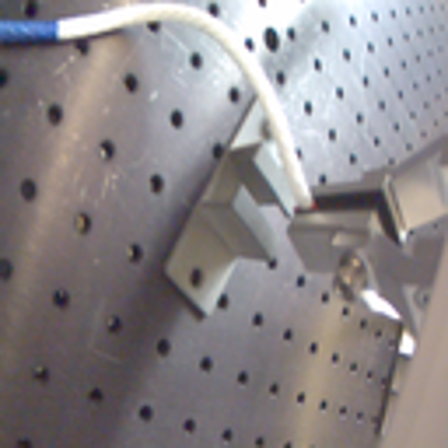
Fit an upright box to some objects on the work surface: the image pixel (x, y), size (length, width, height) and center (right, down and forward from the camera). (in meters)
1. gray metal bracket: [229, 225], [0.070, 0.030, 0.029], [0.007, -0.003, 0.165] m

